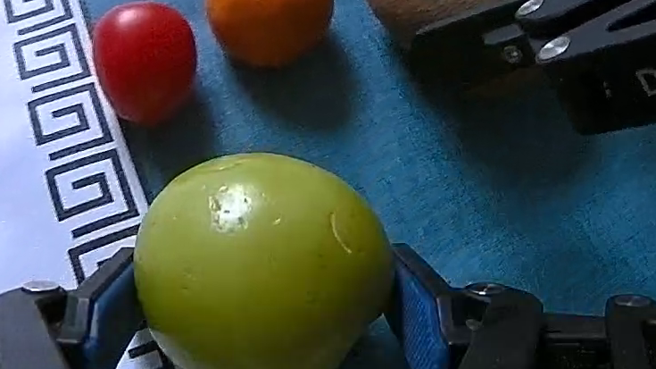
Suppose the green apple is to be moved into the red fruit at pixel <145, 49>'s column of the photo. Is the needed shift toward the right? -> no
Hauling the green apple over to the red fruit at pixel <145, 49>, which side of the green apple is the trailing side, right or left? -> right
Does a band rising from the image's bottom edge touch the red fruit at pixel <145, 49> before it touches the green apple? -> no
